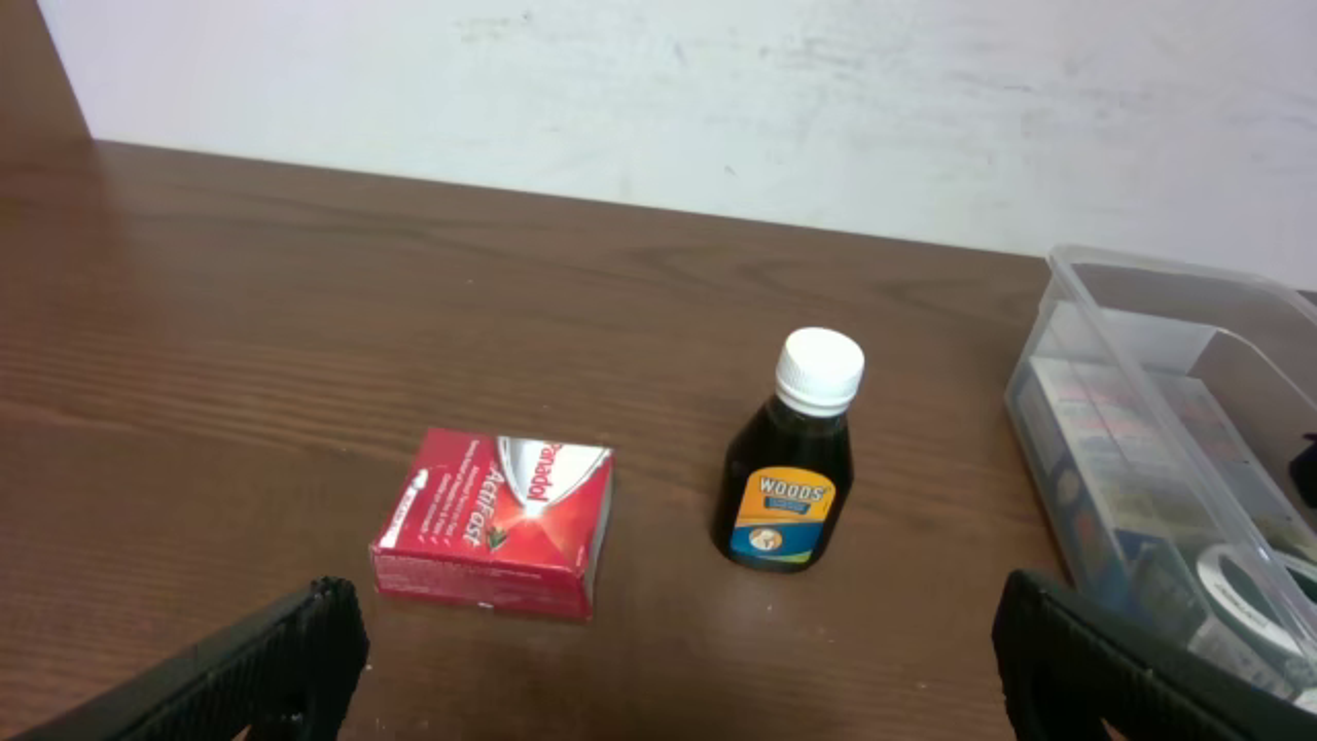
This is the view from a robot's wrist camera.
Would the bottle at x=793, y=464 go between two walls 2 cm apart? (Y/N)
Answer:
N
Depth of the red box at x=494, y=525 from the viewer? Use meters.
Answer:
approximately 0.264 m
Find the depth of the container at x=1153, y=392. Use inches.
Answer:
approximately 11.1 in
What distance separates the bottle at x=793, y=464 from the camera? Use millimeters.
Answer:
approximately 260 mm
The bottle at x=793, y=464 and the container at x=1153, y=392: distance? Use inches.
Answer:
approximately 6.4 in
